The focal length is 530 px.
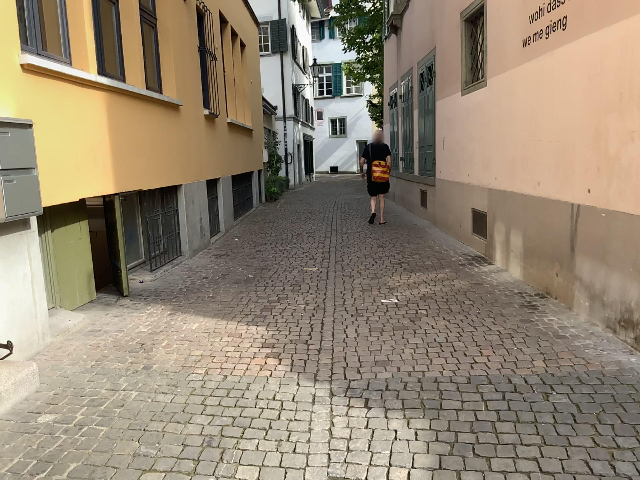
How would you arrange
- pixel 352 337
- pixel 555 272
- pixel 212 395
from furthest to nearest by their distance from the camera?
pixel 555 272 > pixel 352 337 > pixel 212 395

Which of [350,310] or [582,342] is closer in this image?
[582,342]

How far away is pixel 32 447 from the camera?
257 centimetres

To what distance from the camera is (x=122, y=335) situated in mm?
4203

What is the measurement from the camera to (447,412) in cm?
295

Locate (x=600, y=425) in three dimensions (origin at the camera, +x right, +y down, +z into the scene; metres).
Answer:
(1.47, 0.95, 2.72)

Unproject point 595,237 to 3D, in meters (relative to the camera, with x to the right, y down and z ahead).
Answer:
(2.11, -0.02, 3.98)

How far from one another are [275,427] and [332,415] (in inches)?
13.5

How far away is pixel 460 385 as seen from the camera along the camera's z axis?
328cm

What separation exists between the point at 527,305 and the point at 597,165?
4.76 feet

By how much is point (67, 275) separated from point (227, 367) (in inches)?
66.6

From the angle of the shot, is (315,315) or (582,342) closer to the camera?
(582,342)

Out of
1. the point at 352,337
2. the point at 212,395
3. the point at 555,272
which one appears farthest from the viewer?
the point at 555,272

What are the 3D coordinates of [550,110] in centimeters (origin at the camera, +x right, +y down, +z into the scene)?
(211, -117, 476)

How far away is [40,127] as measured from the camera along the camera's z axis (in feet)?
13.1

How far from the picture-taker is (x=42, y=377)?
11.0ft

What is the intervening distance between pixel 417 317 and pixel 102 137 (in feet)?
10.5

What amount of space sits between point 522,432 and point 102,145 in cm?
400

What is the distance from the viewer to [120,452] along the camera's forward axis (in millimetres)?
2559

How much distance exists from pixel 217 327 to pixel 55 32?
260 cm

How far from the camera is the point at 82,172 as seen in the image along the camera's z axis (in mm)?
4523

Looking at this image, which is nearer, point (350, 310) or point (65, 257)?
point (65, 257)

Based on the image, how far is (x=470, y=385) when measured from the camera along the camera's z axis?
328 cm
